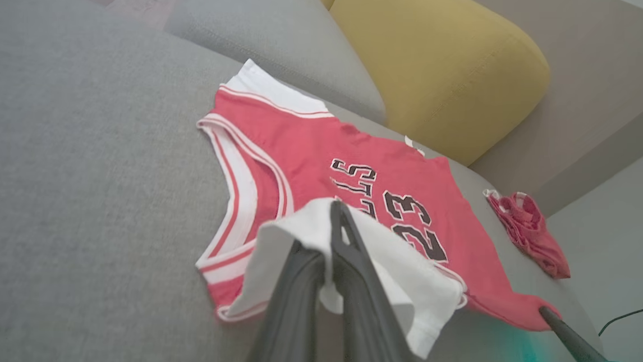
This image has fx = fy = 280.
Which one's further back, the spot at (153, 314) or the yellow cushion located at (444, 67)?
yellow cushion located at (444, 67)
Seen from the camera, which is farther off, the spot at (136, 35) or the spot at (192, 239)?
spot at (136, 35)
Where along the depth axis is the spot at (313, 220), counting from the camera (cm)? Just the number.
9.2
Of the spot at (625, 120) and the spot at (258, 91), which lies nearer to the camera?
spot at (258, 91)
